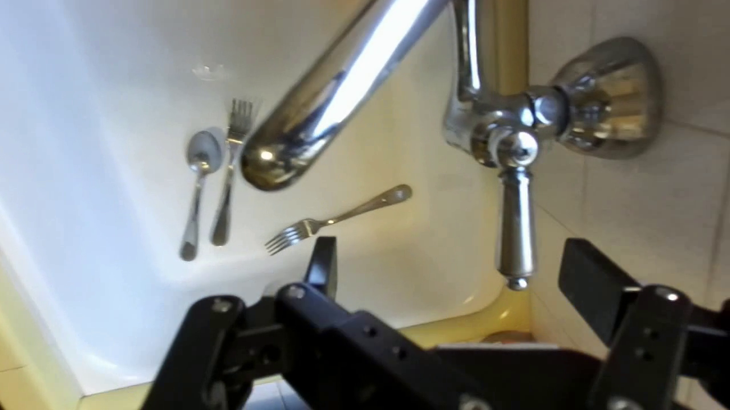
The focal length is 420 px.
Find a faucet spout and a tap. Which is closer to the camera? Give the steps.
Faucet spout: at (336, 97), depth: about 16.7 cm
Tap: at (485, 119), depth: about 20.5 cm
Depths: 16.7 < 20.5
Closer: faucet spout
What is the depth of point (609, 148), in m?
0.242
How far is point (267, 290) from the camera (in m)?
0.568
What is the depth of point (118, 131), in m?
0.513
